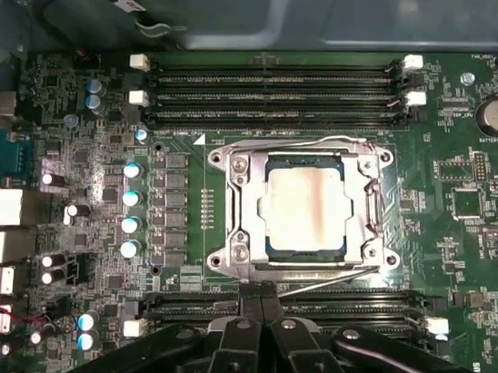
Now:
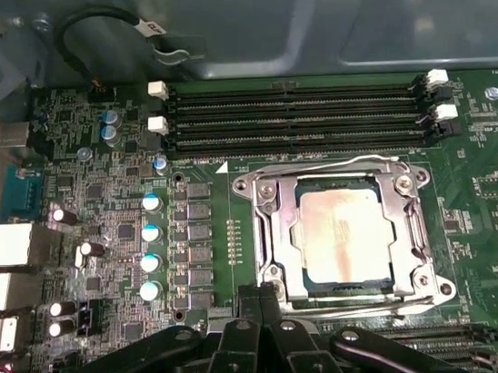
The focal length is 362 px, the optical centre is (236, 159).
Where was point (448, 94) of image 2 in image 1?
[420, 81]
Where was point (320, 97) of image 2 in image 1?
[298, 75]
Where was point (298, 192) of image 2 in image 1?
[268, 167]
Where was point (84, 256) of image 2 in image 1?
[71, 216]
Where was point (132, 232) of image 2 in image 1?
[115, 196]
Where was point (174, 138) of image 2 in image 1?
[155, 111]
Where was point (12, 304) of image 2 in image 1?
[8, 257]
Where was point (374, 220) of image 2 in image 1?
[335, 197]
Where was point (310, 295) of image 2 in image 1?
[270, 259]
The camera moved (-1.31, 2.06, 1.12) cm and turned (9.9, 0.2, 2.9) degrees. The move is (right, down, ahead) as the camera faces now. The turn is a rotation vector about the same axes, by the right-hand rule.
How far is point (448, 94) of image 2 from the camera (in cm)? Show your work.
In image 1: (420, 81)
Lens distortion: small
With the camera's turn undone = (420, 81) rotated by (-9.9, -0.2, -2.9) degrees = (412, 136)
Shift in y = 136 - 94 = 42 px
Pixels from centre = 136 - 159 = -23 px
Depth = (focal length * move down - pixels from centre * move ahead) / shift = (362 * 2.06 - (-23) * 1.12) / 42 = (745.72 - (-25.76)) / 42 = 771.48 / 42 = 18.4 cm
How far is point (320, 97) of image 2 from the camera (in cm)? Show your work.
In image 1: (298, 75)
Lens distortion: small
With the camera's turn undone = (298, 75) rotated by (-9.9, -0.2, -2.9) degrees = (293, 136)
Shift in y = 136 - 97 = 39 px
Pixels from centre = 136 - 159 = -23 px
Depth = (focal length * move down - pixels from centre * move ahead) / shift = (362 * 2.06 - (-23) * 1.12) / 39 = (745.72 - (-25.76)) / 39 = 771.48 / 39 = 19.8 cm
